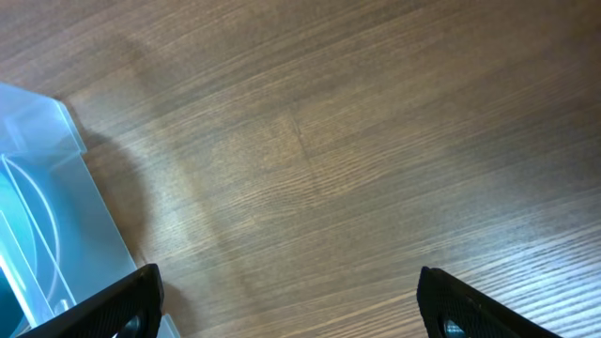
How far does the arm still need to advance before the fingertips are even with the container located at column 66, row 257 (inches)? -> The container located at column 66, row 257: 5.4 in.
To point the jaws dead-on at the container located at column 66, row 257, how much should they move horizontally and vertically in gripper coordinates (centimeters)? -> You'd move 20.6 cm left and 11.2 cm down.
